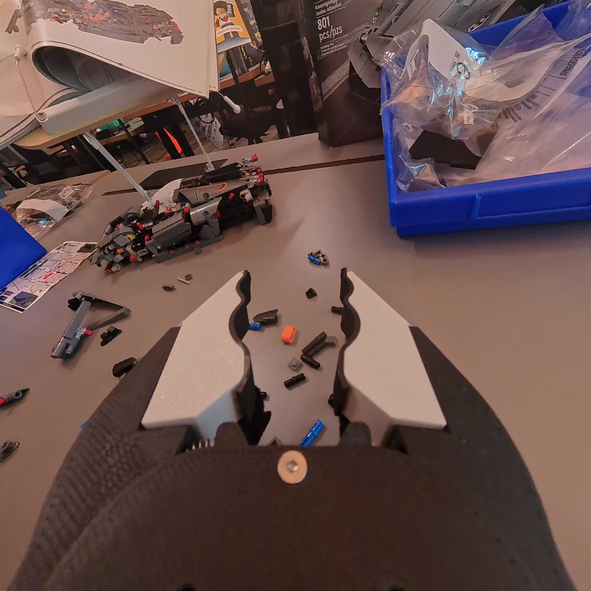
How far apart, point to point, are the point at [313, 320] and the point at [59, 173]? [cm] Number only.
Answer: 300.9
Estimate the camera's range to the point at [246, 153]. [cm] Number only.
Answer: 57.7
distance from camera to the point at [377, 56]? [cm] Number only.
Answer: 35.2
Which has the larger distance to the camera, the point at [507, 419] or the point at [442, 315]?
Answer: point at [442, 315]
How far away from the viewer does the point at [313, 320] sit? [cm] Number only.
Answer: 21.8
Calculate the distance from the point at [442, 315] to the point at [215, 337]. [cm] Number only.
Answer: 17.4
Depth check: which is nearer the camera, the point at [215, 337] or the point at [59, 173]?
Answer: point at [215, 337]
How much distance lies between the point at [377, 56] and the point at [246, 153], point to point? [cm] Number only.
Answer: 32.3
